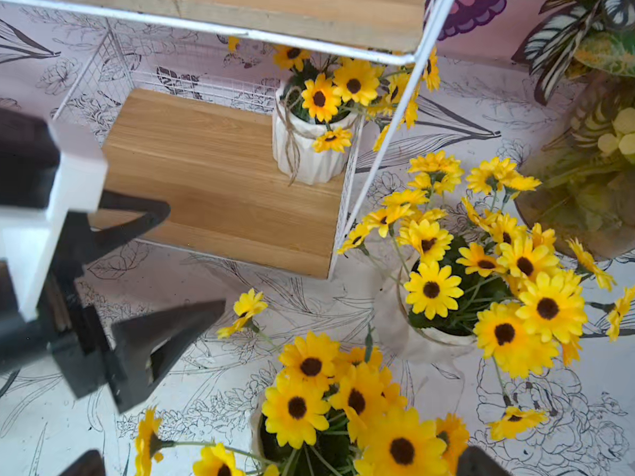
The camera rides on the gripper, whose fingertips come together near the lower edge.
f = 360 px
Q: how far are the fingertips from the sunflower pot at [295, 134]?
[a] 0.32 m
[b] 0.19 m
a
